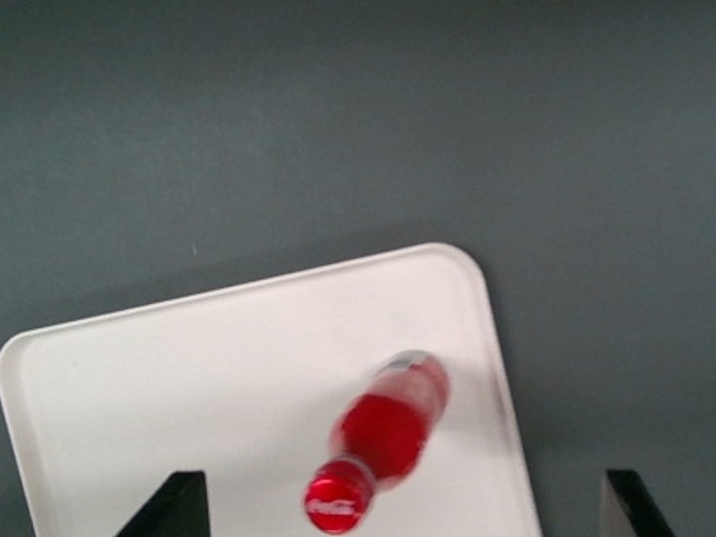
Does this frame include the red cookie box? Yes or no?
no
